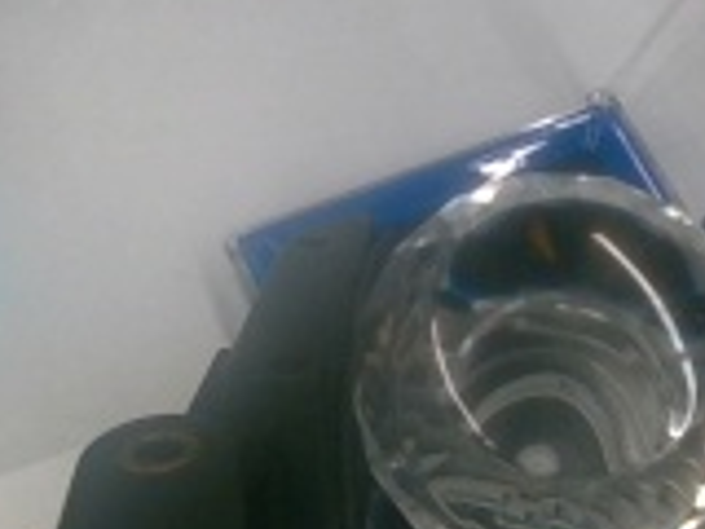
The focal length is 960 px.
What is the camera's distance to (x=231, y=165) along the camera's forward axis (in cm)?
21.5

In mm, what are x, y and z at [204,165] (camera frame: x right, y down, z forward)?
(-32, -22, 215)

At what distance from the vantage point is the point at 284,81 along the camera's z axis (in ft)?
0.74

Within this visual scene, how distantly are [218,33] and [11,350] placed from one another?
8.7 centimetres

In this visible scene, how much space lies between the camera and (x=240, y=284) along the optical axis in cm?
20.3

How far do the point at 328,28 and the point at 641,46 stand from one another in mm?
75

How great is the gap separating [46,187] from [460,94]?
9.3cm

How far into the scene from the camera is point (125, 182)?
21.4 cm

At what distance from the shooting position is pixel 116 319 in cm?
20.0

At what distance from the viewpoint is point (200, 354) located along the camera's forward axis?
0.643ft

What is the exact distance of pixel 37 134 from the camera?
22.0 cm

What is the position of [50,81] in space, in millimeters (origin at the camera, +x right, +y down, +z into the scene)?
(-68, -42, 227)

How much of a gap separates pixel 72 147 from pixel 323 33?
63 mm

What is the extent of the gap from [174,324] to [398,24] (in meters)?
0.09

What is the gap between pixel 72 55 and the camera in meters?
0.23

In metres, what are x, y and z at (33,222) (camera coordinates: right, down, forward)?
(-0.066, -0.009, 0.211)

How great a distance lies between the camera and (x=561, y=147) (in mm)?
195

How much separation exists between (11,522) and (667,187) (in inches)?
5.56
